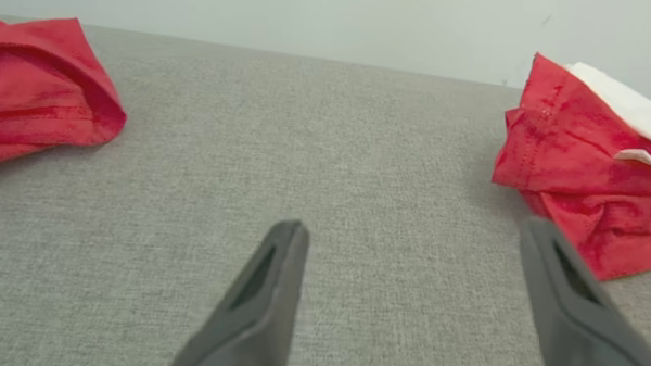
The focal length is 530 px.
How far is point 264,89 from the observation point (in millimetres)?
338

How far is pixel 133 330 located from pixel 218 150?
0.353 feet

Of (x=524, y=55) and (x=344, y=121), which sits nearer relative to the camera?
(x=344, y=121)

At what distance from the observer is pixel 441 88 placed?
1.186ft

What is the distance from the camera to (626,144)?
0.754ft

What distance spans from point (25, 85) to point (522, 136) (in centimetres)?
21.5

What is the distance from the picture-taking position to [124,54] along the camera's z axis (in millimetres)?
364

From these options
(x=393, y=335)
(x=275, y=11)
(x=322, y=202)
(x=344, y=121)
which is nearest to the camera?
(x=393, y=335)

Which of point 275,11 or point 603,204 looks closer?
point 603,204

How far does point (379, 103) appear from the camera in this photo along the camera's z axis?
1.098 feet

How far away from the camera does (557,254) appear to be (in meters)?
0.086

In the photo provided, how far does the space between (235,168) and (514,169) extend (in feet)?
0.434

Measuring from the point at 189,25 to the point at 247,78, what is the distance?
33.8 centimetres

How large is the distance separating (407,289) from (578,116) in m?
0.114

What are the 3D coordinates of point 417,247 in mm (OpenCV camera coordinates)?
(40, 28, 233)

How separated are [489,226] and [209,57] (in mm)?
228

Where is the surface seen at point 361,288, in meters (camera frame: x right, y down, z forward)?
(0.015, 0.041, 0.212)

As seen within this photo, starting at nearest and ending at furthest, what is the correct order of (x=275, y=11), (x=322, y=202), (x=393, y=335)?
(x=393, y=335)
(x=322, y=202)
(x=275, y=11)

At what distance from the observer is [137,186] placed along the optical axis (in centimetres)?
24.7

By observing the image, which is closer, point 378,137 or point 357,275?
point 357,275

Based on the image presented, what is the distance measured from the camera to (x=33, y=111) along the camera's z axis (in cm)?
23.8

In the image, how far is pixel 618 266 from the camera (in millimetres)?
224

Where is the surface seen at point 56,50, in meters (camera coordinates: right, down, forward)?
(-0.115, -0.057, 0.242)
